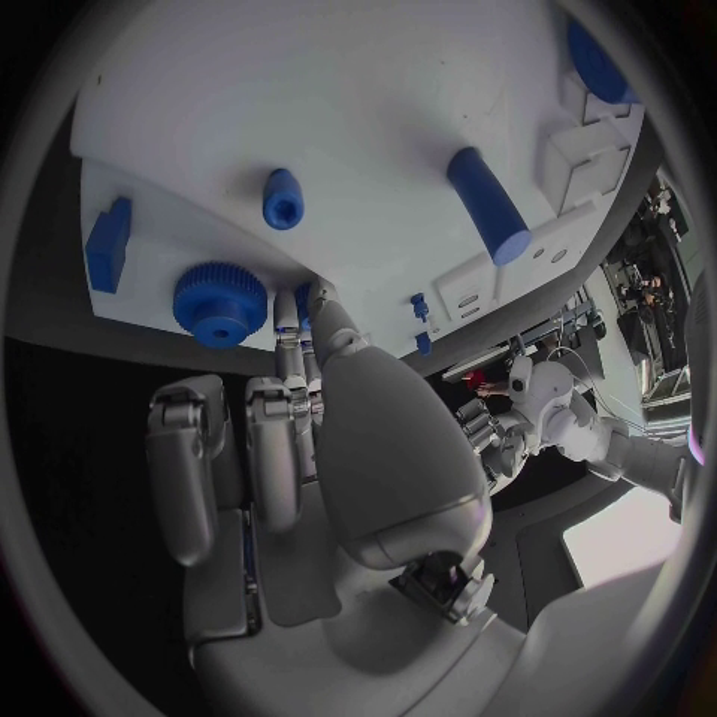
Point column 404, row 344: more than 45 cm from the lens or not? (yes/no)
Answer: no
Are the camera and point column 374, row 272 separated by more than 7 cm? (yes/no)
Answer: yes
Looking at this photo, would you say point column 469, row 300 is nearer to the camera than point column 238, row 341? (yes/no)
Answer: no
